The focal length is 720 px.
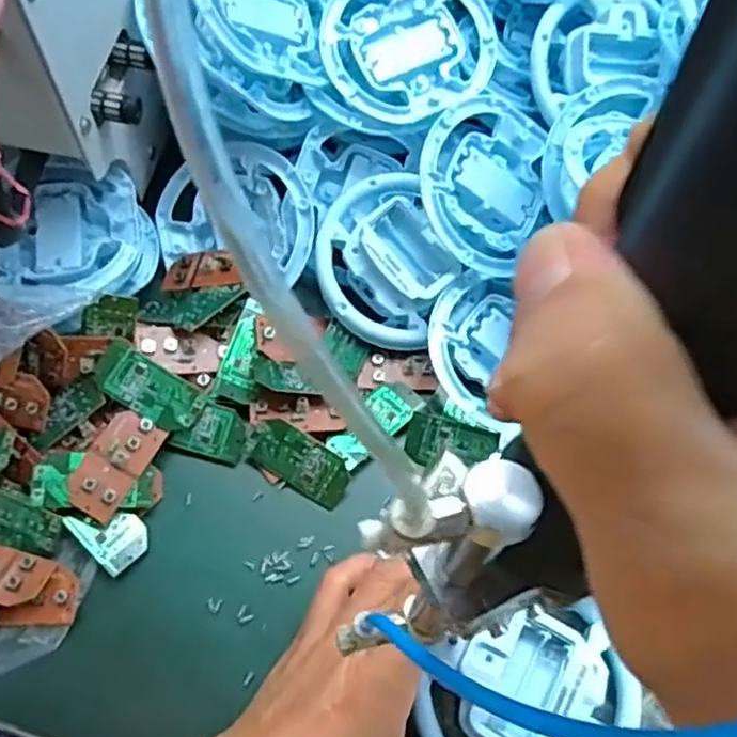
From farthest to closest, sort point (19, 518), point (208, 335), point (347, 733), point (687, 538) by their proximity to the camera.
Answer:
1. point (208, 335)
2. point (19, 518)
3. point (347, 733)
4. point (687, 538)

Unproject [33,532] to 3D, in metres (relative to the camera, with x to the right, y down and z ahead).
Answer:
(-0.174, 0.085, 0.374)

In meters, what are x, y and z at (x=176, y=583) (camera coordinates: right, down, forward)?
(-0.101, 0.114, 0.381)

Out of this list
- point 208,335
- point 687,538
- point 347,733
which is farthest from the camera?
point 208,335

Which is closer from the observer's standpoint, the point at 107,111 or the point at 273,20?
the point at 107,111

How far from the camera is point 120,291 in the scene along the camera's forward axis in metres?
0.427

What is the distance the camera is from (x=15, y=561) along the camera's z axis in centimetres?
37.0

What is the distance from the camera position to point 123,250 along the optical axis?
0.411 metres

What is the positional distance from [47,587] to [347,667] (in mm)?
172

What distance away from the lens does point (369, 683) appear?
0.289 meters

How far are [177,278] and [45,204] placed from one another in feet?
0.284

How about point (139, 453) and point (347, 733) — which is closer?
point (347, 733)

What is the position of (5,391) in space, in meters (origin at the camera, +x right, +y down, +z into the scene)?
(-0.199, 0.013, 0.395)

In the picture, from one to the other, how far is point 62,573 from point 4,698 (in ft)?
0.207

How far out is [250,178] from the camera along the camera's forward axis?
44.7 cm

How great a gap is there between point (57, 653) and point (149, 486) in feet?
0.300

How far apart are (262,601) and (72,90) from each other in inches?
10.83

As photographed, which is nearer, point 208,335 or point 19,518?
point 19,518

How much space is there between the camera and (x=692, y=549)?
0.093 meters

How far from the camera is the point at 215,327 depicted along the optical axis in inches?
16.63

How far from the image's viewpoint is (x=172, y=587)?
38.0 cm

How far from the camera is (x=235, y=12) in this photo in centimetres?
40.9

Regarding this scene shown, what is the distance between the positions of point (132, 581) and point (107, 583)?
0.013m
